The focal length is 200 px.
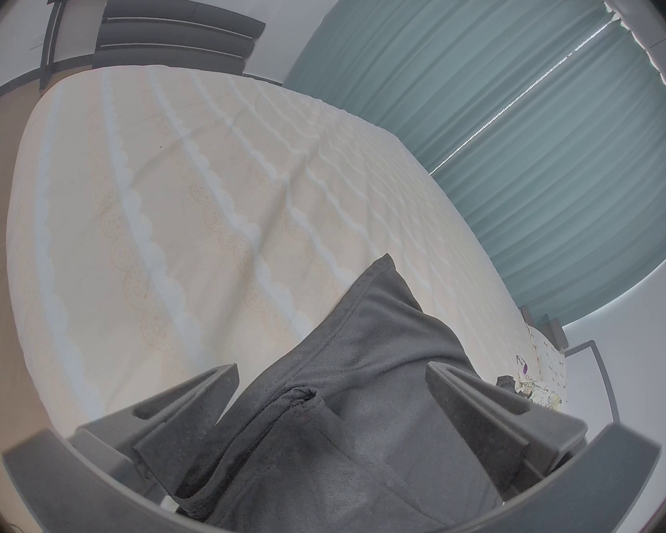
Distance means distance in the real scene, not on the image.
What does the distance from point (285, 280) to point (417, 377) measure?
0.564ft

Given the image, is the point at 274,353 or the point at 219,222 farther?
the point at 219,222

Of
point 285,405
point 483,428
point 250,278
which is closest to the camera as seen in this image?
point 483,428

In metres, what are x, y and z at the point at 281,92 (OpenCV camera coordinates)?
(-0.127, -0.438, 0.413)

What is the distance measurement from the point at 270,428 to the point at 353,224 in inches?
9.55

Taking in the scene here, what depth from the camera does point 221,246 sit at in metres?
0.149

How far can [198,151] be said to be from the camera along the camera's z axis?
0.584 feet

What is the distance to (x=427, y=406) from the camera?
0.186m

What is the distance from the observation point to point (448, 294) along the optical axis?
0.370 meters

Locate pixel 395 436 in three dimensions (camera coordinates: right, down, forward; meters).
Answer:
(0.056, 0.149, 0.146)

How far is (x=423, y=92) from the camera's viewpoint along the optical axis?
1.105 meters

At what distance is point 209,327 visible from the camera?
117 mm

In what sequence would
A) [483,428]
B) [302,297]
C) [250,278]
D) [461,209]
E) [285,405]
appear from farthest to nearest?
[461,209] → [302,297] → [250,278] → [285,405] → [483,428]

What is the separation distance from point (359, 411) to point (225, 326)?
118mm

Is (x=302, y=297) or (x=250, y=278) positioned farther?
(x=302, y=297)

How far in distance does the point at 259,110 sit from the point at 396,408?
1.562 feet

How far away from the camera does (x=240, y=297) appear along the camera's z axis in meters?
0.140

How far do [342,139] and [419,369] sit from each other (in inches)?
19.30

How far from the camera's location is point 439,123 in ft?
3.775

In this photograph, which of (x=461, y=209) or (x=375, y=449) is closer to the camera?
(x=375, y=449)

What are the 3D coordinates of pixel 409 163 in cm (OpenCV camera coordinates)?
(34.8, -46.7, 84.3)

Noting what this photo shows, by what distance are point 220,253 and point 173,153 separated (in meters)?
0.127

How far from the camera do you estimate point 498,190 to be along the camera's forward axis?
1.108m
